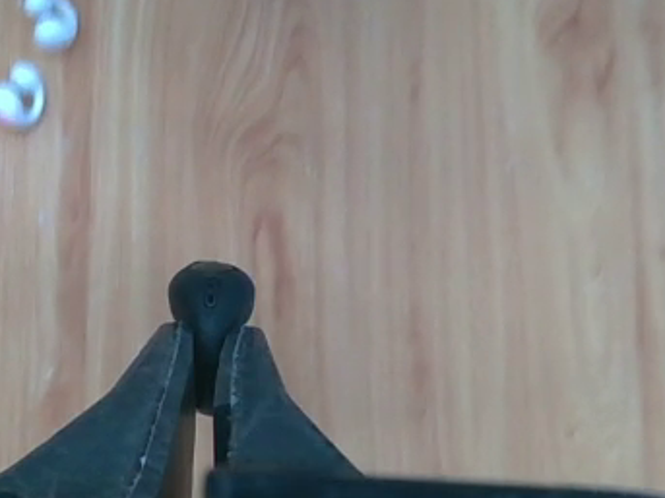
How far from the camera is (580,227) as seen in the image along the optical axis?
0.486 meters

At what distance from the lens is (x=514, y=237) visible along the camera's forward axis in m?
0.467

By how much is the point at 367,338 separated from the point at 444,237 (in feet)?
0.232

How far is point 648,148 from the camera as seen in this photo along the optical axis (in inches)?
20.24

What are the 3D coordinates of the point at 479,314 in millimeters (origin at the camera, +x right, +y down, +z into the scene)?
(76, 35, 451)

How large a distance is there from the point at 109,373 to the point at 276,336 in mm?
82

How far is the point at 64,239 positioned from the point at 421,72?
8.32 inches

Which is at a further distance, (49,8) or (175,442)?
(49,8)

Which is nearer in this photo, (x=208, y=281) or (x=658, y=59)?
(x=208, y=281)

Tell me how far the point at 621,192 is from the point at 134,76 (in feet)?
0.940

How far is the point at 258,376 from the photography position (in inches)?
4.54

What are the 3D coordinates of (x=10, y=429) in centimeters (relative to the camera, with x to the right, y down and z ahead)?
(-13.9, 7.8, 34.4)

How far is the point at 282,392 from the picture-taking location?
0.109m

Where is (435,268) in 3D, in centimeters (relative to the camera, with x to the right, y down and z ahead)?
(5.2, 1.0, 44.3)

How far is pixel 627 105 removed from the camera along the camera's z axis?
0.512m

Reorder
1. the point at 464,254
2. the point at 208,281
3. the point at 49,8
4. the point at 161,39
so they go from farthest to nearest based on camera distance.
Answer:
1. the point at 464,254
2. the point at 161,39
3. the point at 49,8
4. the point at 208,281

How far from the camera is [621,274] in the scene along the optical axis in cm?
49.3

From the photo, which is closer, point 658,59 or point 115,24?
point 115,24

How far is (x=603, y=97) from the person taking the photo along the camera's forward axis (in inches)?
19.91

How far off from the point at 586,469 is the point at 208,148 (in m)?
0.266

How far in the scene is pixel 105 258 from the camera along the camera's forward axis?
0.372 m

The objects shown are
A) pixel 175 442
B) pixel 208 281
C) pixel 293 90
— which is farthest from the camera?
pixel 293 90

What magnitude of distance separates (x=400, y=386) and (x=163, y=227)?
0.471 feet
